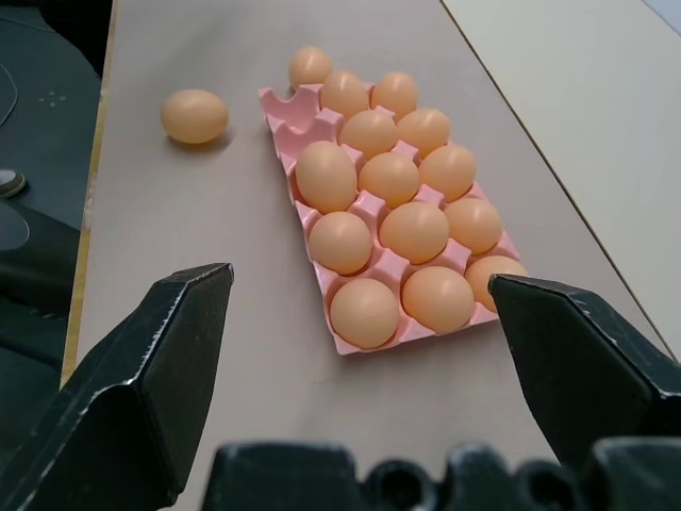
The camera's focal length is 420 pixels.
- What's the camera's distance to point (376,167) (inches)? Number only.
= 11.3
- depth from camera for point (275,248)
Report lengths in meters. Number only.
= 0.285
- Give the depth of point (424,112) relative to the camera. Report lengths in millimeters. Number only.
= 329
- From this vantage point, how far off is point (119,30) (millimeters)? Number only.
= 410
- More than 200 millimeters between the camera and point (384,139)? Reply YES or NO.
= YES.
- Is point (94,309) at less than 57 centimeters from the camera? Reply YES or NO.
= YES.
